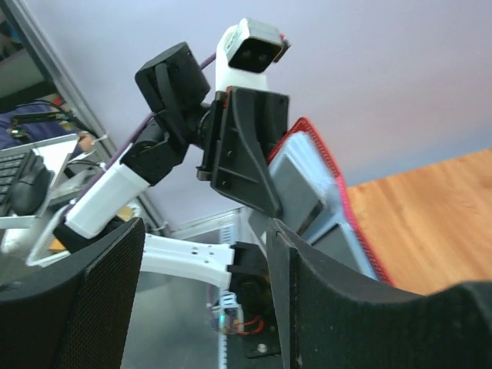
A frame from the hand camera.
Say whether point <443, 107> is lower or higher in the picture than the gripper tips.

Higher

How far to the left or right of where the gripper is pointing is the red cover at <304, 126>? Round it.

Right: 7 cm

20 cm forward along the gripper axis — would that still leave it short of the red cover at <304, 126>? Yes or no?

No

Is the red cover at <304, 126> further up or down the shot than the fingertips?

Up

